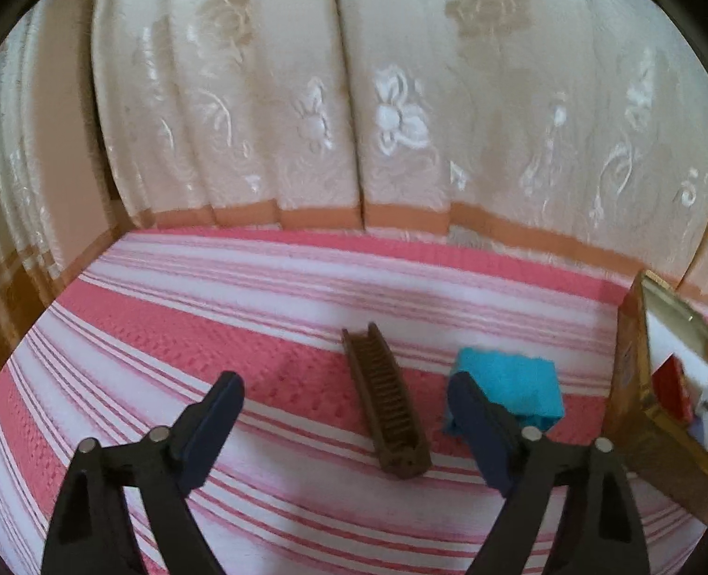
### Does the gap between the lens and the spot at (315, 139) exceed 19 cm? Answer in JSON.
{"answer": true}

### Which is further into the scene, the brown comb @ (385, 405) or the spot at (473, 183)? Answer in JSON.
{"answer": "spot at (473, 183)"}

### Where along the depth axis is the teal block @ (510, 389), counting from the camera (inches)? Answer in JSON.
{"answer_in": 5.0}

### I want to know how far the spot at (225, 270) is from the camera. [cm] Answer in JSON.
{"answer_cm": 26.2}

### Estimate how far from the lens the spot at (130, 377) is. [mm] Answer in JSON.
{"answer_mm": 159}

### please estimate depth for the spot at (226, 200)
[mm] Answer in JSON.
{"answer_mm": 315}

